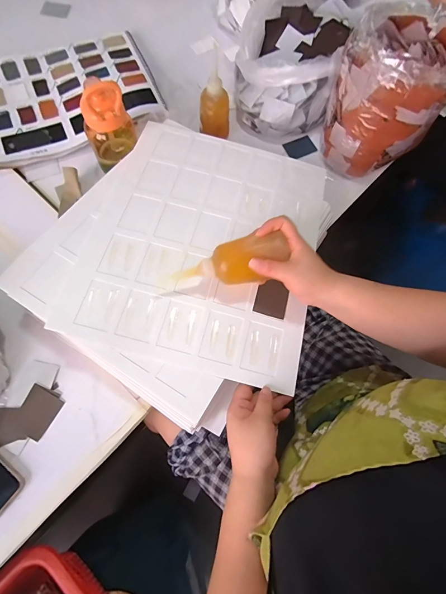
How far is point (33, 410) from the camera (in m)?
0.487
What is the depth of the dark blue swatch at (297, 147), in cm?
69.1
